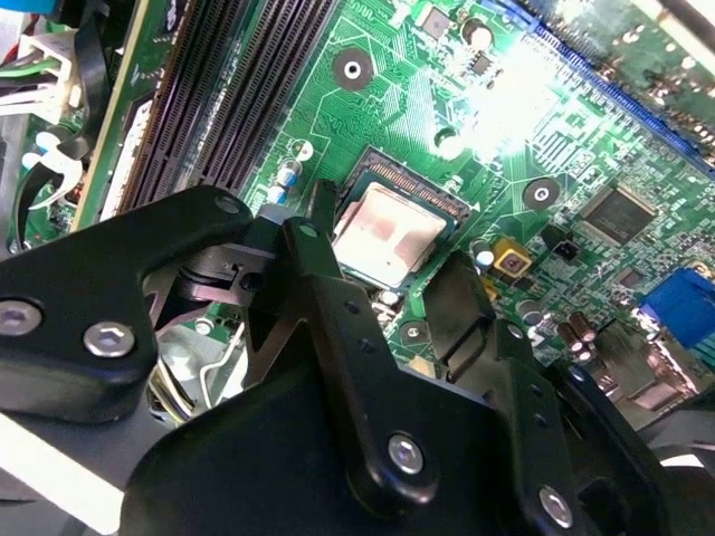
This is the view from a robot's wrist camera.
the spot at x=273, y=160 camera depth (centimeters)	15
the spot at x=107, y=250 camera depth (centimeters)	8
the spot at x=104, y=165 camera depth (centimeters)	11
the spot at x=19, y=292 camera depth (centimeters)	6
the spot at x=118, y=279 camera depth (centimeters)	7
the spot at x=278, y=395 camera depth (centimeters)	7
